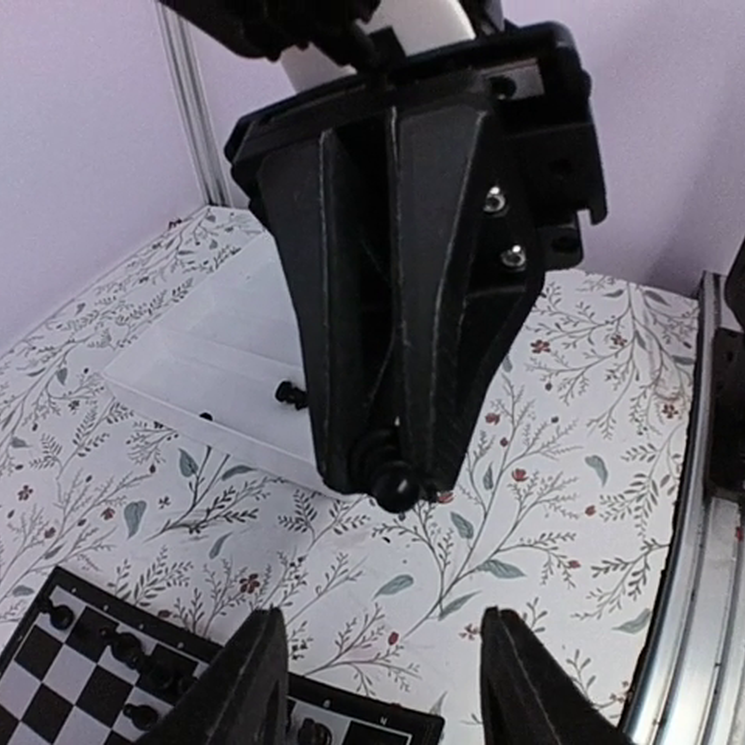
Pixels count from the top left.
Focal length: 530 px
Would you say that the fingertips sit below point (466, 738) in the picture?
No.
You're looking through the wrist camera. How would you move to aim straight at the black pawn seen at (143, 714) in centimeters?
Needs 13.4 cm left and 18.9 cm down to point at the black pawn seen at (143, 714).
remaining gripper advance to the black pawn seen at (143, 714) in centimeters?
Approximately 6.2 cm.
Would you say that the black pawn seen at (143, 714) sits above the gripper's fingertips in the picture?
No.
